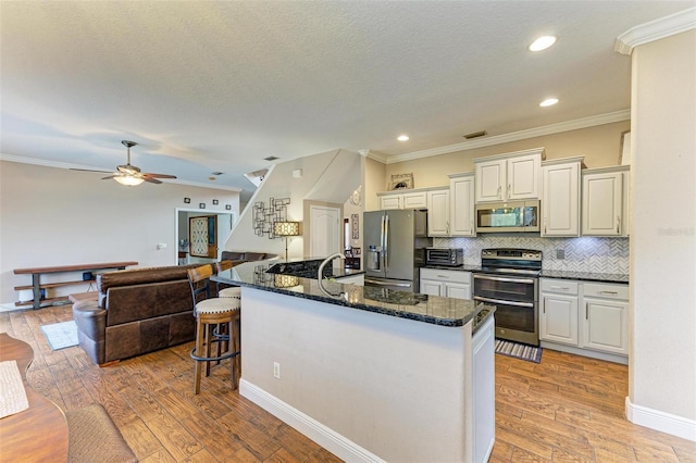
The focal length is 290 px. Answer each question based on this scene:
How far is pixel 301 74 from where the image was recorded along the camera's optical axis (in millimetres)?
2547

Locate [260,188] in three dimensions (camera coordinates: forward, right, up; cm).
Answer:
(640, -191, 94)

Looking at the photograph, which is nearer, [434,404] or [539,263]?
[434,404]

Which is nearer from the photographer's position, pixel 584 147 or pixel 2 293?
pixel 584 147

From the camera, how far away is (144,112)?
3.33 m

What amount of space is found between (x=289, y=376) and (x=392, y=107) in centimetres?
279

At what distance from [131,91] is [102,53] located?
65cm

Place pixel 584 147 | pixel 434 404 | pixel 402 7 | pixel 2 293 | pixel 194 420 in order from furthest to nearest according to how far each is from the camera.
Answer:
pixel 2 293, pixel 584 147, pixel 194 420, pixel 402 7, pixel 434 404

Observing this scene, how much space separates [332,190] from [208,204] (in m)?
4.23

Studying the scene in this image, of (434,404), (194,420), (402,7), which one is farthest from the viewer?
(194,420)

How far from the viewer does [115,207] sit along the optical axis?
643 cm

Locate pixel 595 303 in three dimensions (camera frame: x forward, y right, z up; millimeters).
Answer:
(3102, 2622, -766)

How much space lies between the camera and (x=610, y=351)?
9.96ft

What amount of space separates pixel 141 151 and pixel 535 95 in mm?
5724

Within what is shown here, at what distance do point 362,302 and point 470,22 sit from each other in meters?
1.92

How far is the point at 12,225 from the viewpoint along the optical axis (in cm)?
522

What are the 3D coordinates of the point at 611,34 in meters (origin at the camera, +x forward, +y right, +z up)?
(2.05, 1.85, 1.38)

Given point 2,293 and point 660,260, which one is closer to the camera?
point 660,260

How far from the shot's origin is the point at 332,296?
176 cm

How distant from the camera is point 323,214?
6176mm

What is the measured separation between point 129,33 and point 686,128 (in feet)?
12.5

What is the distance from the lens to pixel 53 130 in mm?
3900

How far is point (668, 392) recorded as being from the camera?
6.61 feet
